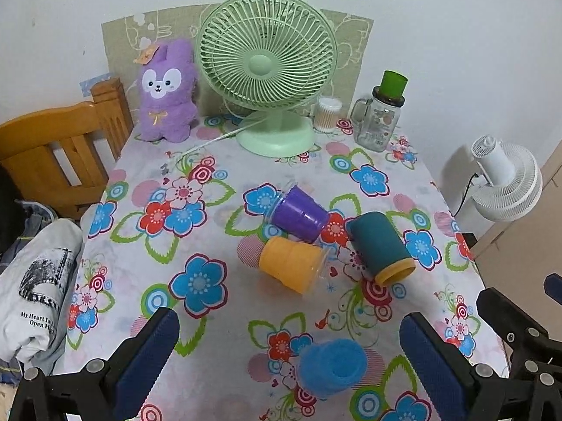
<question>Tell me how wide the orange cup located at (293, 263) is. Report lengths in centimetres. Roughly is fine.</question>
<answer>About 8 centimetres.</answer>
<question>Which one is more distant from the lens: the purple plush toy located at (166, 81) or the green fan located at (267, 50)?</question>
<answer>The purple plush toy.</answer>
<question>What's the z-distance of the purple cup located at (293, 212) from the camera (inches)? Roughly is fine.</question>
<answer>About 15 inches.</answer>
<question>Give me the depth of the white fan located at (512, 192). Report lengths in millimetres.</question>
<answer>About 589 millimetres.</answer>
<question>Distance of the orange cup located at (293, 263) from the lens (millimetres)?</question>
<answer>About 330 millimetres.</answer>
